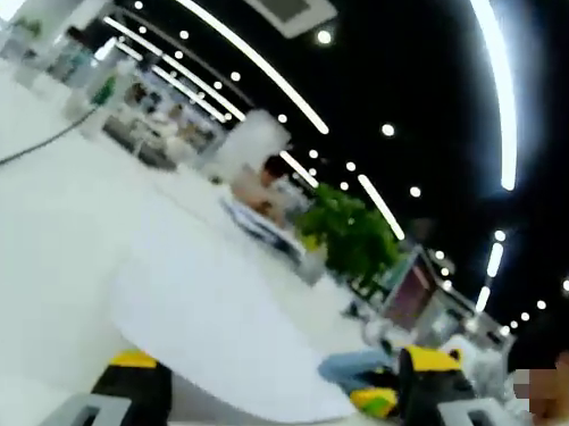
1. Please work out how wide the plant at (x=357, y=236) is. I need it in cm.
18 cm.
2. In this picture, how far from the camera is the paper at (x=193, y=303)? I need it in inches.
8 in.
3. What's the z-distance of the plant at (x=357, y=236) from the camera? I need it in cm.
59 cm.
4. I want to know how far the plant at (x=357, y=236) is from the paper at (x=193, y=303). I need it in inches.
18 in.
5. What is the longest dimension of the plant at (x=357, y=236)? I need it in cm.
28 cm.
